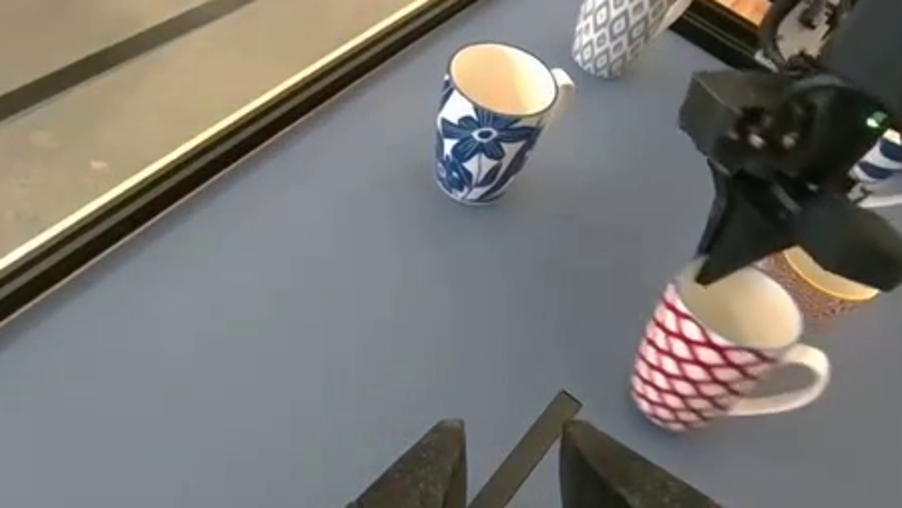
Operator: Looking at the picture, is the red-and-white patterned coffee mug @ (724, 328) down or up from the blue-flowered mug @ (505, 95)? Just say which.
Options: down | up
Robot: down
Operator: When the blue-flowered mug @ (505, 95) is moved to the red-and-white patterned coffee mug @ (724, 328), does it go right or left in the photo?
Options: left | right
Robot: right
